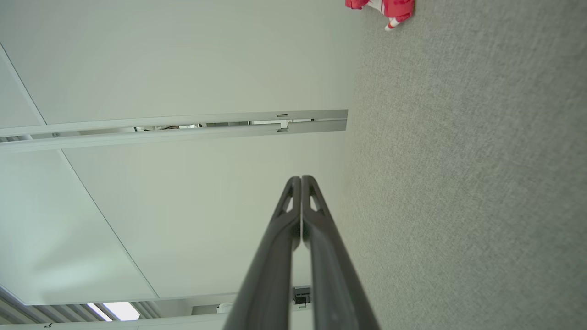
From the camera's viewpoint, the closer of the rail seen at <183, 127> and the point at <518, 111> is the point at <518, 111>.
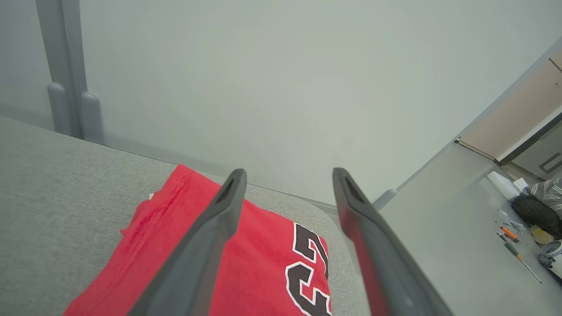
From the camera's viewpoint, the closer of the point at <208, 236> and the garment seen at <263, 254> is the point at <208, 236>.
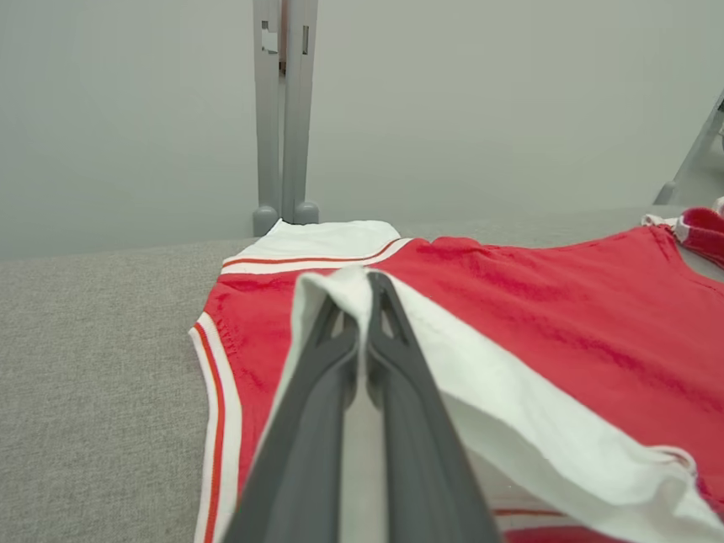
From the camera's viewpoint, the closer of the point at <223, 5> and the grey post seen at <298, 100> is the point at <223, 5>.
